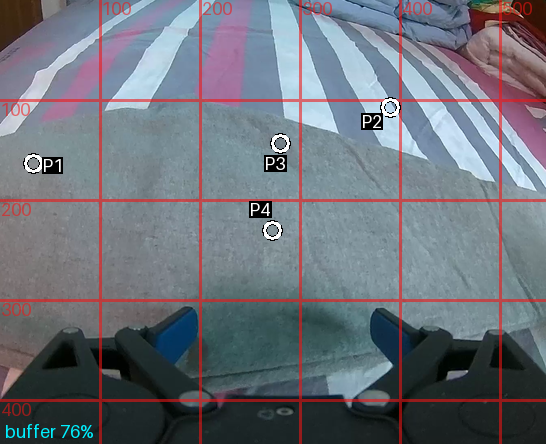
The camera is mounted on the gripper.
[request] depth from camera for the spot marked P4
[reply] 0.195 m
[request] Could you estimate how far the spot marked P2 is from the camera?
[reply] 0.348 m
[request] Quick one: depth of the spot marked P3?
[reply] 0.248 m
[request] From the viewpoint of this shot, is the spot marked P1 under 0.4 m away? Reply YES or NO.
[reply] YES
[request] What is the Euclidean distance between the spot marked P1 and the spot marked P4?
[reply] 0.220 m
